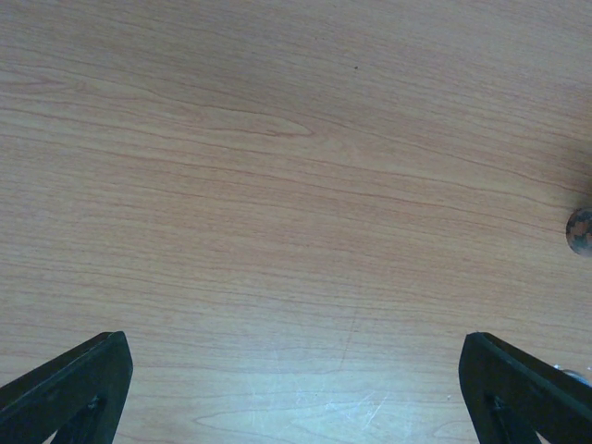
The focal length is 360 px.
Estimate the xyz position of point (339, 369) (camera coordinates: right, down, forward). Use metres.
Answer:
(0.033, 0.102, 0.254)

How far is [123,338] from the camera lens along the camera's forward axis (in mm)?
93

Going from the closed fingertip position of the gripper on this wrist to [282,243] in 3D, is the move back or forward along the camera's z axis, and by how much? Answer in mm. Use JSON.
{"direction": "forward", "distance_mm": 150}

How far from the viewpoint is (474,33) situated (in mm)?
265

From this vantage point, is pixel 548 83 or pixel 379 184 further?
pixel 548 83

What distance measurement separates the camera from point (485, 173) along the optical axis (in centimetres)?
27.0

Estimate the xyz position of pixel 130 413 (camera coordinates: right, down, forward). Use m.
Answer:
(-0.104, 0.122, 0.231)

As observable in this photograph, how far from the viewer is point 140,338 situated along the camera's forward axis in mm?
231

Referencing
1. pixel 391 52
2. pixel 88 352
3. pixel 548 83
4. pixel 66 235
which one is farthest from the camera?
pixel 548 83

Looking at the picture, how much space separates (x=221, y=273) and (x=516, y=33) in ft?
0.923

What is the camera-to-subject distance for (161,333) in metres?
0.233

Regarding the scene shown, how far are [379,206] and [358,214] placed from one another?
1.7 cm

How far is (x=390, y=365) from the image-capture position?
0.261 meters

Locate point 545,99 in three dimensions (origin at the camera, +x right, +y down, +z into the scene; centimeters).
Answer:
(19.6, -9.6, 27.7)

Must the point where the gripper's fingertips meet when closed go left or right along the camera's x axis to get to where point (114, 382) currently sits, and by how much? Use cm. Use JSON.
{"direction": "left", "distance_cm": 4.4}

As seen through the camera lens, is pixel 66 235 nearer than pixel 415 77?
Yes

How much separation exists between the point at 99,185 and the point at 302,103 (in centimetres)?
14.1

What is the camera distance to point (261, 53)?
240 mm

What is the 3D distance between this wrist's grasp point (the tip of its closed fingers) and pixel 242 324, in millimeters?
154

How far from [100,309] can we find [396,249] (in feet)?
0.661

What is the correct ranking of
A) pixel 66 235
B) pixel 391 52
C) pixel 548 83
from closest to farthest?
pixel 66 235 < pixel 391 52 < pixel 548 83

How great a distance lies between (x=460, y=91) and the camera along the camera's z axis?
0.868 ft

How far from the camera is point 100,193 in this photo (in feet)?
0.738

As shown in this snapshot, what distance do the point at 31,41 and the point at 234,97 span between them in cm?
12.4

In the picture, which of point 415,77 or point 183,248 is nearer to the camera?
point 183,248

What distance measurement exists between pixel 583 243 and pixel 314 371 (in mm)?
224

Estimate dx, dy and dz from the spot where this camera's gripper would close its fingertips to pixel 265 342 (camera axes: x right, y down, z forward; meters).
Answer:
(-0.019, 0.046, 0.150)
